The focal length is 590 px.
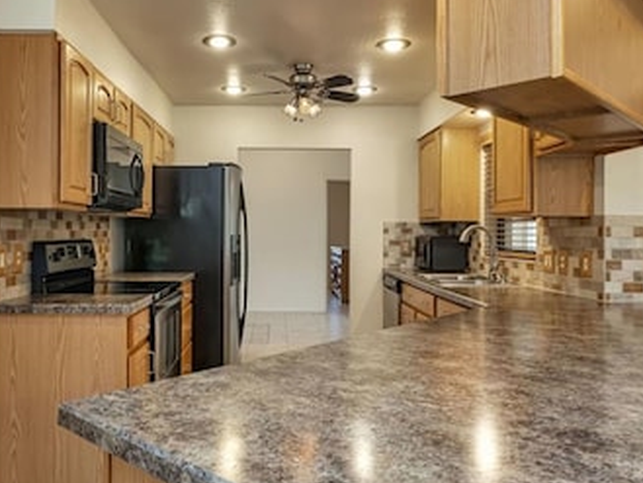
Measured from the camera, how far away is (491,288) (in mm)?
3543

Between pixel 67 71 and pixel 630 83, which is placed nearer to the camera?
pixel 630 83

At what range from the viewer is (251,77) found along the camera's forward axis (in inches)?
173

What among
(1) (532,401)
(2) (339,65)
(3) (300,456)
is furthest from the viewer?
(2) (339,65)

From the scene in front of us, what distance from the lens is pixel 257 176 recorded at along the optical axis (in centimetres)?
865

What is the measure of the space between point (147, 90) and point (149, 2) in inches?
55.0

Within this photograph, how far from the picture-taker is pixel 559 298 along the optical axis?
3.06 m

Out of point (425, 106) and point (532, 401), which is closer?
point (532, 401)

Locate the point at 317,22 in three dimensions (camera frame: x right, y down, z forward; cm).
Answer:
(-3, -121, 322)

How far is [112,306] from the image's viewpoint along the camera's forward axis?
2459mm

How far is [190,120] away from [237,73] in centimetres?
120

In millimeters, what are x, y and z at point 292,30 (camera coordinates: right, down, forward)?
(-178, -1214, 3339)

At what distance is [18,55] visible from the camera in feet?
7.91

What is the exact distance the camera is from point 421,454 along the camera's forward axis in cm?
83

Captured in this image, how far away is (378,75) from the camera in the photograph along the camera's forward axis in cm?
438

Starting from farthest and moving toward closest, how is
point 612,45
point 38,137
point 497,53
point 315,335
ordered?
point 315,335 → point 38,137 → point 612,45 → point 497,53

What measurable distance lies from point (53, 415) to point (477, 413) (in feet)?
6.65

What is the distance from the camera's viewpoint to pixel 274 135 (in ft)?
17.5

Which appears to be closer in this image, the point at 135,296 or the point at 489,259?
the point at 135,296

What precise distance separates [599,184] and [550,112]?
120cm

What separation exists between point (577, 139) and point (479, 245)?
7.49 feet

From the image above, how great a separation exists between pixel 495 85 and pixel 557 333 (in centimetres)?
87

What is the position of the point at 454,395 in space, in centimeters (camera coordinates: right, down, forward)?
(25, 29, 115)
